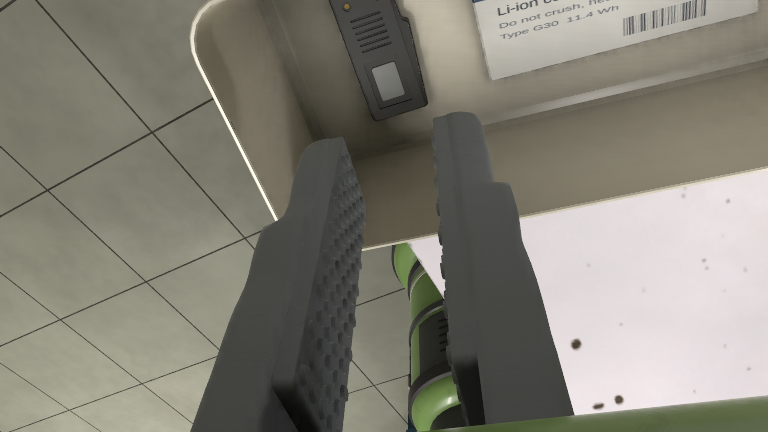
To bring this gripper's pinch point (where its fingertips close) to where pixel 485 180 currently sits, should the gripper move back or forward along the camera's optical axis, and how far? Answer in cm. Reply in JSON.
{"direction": "back", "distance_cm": 4.7}

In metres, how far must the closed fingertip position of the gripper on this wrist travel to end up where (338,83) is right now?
0.064

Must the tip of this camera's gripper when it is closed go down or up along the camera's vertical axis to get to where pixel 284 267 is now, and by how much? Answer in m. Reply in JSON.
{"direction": "down", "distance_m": 0.031}

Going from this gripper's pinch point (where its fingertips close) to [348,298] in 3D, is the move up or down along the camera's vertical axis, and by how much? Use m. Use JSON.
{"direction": "down", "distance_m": 0.038}

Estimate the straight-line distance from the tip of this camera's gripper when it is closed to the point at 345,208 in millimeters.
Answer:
36

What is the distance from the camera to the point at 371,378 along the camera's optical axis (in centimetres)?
151.3

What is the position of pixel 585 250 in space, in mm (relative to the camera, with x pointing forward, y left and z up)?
(245, -92, -16)

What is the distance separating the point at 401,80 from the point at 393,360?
134.5 cm

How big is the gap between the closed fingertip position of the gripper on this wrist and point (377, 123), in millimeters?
65

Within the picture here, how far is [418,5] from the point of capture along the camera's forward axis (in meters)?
0.181

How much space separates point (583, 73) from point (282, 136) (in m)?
0.110

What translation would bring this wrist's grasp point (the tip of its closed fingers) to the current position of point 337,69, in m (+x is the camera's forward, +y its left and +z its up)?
(0.051, 0.021, 0.032)

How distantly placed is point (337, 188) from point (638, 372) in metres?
0.253

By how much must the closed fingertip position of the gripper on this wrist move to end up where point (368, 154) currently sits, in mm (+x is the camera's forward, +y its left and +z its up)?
(69, 10, 3)

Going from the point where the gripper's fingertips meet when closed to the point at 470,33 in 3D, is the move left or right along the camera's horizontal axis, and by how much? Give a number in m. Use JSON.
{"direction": "right", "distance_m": 0.026}

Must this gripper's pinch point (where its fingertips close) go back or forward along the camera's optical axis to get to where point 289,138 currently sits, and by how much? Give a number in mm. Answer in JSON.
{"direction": "forward", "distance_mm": 41}

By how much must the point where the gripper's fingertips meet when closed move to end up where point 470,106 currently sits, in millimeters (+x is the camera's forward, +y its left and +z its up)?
(58, -29, 20)

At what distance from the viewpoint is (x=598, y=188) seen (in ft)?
0.533

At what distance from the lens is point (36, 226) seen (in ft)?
4.003

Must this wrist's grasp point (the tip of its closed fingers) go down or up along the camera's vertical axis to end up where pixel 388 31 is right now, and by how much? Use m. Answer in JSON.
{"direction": "up", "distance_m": 0.041}
